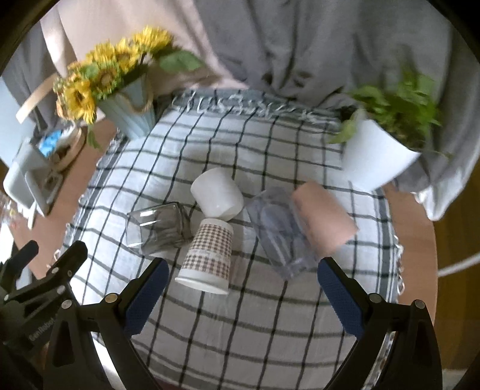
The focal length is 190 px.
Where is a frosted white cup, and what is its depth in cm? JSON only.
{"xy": [219, 198], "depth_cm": 26.0}
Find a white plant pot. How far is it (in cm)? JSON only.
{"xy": [374, 157], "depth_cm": 24.8}
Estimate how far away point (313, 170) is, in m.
0.35
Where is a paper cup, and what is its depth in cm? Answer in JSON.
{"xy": [327, 225], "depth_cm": 23.3}
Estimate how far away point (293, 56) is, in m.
0.29
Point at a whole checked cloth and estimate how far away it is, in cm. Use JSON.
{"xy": [275, 333], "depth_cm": 22.4}
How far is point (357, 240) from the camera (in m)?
0.28
